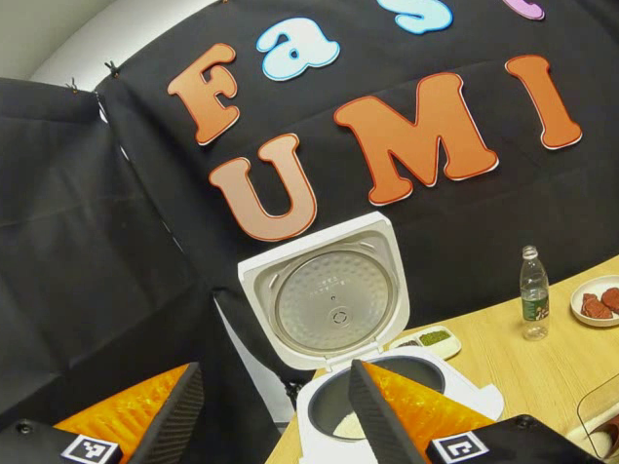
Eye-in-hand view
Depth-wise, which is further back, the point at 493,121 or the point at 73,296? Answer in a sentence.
The point at 493,121 is deeper.
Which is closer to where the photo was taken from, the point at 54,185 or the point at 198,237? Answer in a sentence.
The nearer one is the point at 54,185.
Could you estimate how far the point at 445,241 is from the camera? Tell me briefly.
Approximately 769 millimetres.
